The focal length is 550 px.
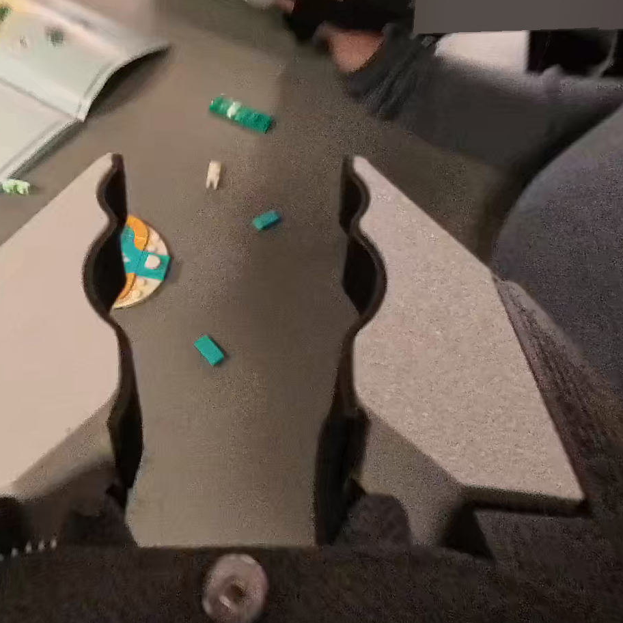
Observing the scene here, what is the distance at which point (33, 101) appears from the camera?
13.70 inches

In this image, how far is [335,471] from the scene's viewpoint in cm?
28.6

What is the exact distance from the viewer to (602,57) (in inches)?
38.04

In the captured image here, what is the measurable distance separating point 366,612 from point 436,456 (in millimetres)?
22

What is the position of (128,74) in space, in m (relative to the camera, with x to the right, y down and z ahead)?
(-0.143, -0.185, 0.391)

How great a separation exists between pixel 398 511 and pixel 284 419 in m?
0.23

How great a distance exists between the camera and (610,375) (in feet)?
0.83

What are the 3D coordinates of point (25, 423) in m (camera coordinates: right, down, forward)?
(-0.036, 0.014, 0.068)

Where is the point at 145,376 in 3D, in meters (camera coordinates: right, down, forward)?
(-0.087, 0.032, 0.283)

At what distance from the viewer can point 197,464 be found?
0.27 metres

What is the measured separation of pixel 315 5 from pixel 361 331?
0.32m

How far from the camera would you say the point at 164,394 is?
282 mm

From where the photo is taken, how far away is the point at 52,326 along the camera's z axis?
0.08 meters

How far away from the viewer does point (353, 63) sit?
0.39 meters

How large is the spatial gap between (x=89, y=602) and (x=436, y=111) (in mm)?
415

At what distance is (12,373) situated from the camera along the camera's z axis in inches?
2.90
